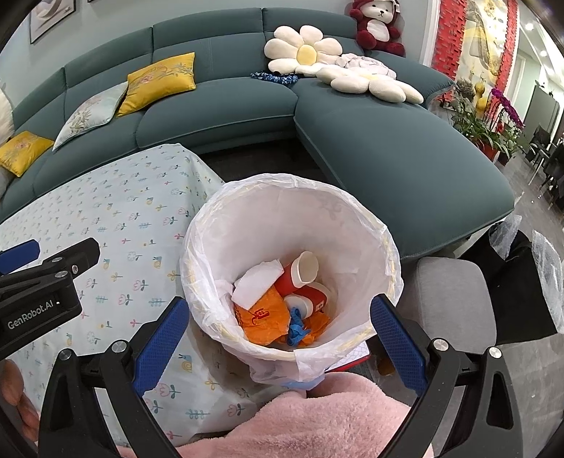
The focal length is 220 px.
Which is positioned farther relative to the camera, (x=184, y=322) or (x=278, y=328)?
(x=278, y=328)

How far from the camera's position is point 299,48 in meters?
1.061

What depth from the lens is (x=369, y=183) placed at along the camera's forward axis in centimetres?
50.9

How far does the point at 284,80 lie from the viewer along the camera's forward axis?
3.066ft

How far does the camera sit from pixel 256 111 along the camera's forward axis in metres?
0.836

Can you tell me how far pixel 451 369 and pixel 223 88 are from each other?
3.600 ft

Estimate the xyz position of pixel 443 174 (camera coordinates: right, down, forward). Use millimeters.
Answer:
(440, -151, 486)

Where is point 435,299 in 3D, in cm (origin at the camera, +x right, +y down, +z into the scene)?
(34.7, 15.6, 40.4)

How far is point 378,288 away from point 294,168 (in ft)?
3.157

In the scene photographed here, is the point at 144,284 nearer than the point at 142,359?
No

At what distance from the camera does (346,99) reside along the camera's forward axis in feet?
2.434

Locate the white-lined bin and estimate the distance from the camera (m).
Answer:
(382, 239), 0.268 m

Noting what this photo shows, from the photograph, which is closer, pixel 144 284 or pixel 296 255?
pixel 144 284

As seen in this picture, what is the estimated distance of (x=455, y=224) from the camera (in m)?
0.446

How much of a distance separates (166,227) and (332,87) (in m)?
0.860

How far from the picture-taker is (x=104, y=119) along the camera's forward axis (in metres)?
0.724

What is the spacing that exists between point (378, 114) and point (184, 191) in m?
0.665

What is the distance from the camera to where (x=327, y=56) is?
3.623 ft
